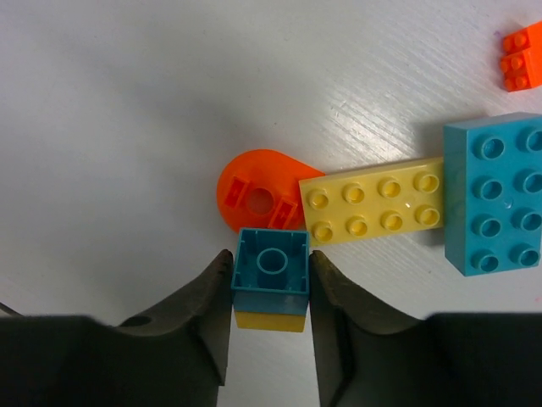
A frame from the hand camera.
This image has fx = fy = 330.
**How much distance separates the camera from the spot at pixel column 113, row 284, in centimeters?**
18.5 centimeters

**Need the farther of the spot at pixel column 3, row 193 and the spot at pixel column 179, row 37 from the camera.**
the spot at pixel column 3, row 193

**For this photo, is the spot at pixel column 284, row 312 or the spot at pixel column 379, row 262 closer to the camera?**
the spot at pixel column 284, row 312

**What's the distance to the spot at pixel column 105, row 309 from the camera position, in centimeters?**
18.9 centimeters

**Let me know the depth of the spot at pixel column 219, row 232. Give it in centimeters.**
17.3 centimeters

